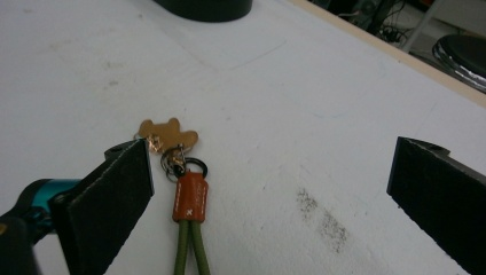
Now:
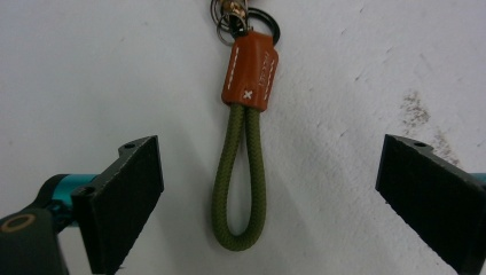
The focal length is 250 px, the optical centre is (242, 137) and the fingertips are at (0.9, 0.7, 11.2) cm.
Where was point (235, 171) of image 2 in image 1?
[187, 271]
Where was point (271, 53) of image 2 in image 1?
[202, 183]
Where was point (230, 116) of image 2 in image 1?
[179, 229]
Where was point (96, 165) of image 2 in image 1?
out of view
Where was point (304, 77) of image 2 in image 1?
[228, 194]
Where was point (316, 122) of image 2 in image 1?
[242, 222]
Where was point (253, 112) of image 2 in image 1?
[195, 224]
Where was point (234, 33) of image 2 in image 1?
[177, 175]
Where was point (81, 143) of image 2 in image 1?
out of view
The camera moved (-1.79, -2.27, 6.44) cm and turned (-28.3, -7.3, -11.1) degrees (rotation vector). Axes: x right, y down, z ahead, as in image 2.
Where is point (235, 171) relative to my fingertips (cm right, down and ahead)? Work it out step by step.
In image 1: (187, 271)
Lens distortion: small
Corrected for the turn = (187, 271) rotated by (28.3, 7.3, 11.1) degrees = (214, 128)
Parallax in y = 128 - 171 = -43 px
Pixels from centre = 128 - 137 = -9 px
Depth = (focal length × move down - pixels from centre × move ahead) / parallax = (250 × (-2.27) - (-9) × 6.44) / (-43) = (-567.5 - (-57.96)) / (-43) = -509.54 / (-43) = 11.8 cm
Right of the camera = (x - centre x) × depth / focal length = (235 - 242) × 11.8 / 250 = -0.3 cm
Down from the camera = (y - centre y) × depth / focal length = (171 - 137) × 11.8 / 250 = 1.6 cm
Offset = (right, down, depth) - fingertips = (-0.3, 1.6, 11.8) - (0.9, 0.7, 11.2) = (-1.2, 0.9, 0.6) cm
If I closed now, would that point be between the fingertips? maybe
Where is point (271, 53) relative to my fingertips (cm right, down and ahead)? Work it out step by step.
In image 1: (202, 183)
Lens distortion: small
Corrected for the turn = (202, 183) rotated by (28.3, 7.3, 11.1) degrees = (238, 51)
Parallax in x = 238 - 271 = -33 px
Pixels from centre = 238 - 242 = -4 px
Depth = (focal length × move right - pixels from centre × move ahead) / parallax = (250 × (-1.79) - (-4) × 6.44) / (-33) = (-447.5 - (-25.76)) / (-33) = -421.74 / (-33) = 12.8 cm
Right of the camera = (x - centre x) × depth / focal length = (271 - 242) × 12.8 / 250 = 1.5 cm
Down from the camera = (y - centre y) × depth / focal length = (53 - 137) × 12.8 / 250 = -4.3 cm
Offset = (right, down, depth) - fingertips = (1.5, -4.3, 12.8) - (0.9, 0.7, 11.2) = (0.6, -5.0, 1.6) cm
If I closed now, would that point be between the fingertips? no
